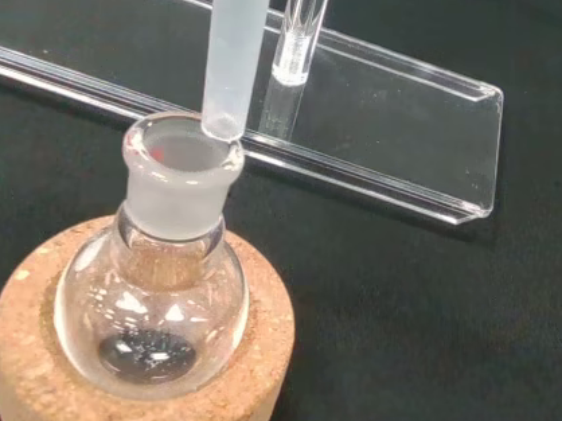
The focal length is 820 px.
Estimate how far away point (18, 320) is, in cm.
21.2
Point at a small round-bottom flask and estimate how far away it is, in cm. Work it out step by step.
Location: (151, 303)
Opposite edges: (102, 231), (248, 297)
Apparent span = √((248 − 102)² + (297 − 231)²) = 160 px
True span ≈ 4.2 cm
Distance = focal length × true span ÷ apparent span = 820 × 4.2 ÷ 160 = 21.5 cm
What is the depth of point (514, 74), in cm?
43.8
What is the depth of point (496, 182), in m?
0.364
